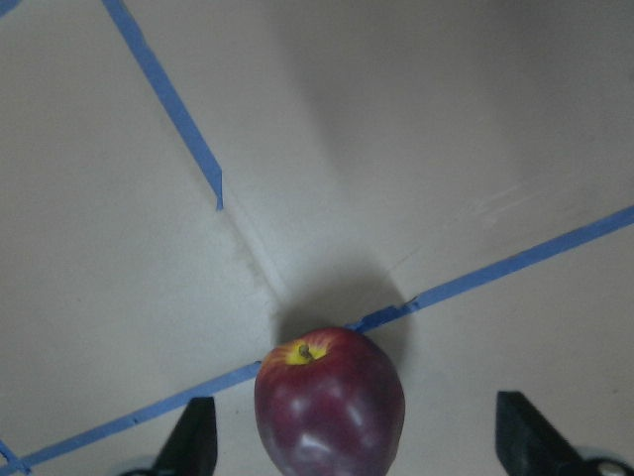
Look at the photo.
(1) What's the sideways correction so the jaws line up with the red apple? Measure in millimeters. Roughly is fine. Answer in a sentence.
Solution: Measured left/right from the fingertips, the red apple sits 8 mm left.
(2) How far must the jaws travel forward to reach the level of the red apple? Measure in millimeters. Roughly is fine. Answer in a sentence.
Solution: Along the gripper's pointing direction, the red apple lies ahead of the fingertips by 44 mm.
